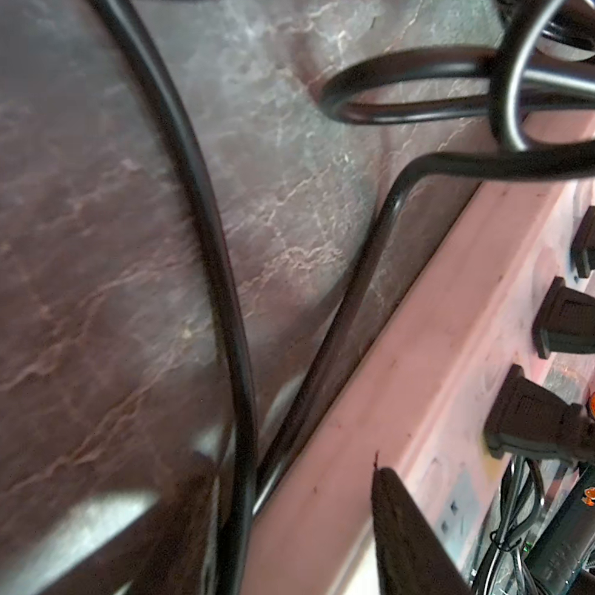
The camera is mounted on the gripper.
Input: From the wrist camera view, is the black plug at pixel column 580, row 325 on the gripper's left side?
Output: No
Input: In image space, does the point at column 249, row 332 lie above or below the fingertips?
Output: The point at column 249, row 332 appears above the fingertips in the camera image.
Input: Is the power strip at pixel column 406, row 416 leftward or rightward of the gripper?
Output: Right, no doubt.
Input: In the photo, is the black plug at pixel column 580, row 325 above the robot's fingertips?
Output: Yes.
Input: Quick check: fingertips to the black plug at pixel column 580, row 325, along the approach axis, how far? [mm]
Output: Close to 57 mm.
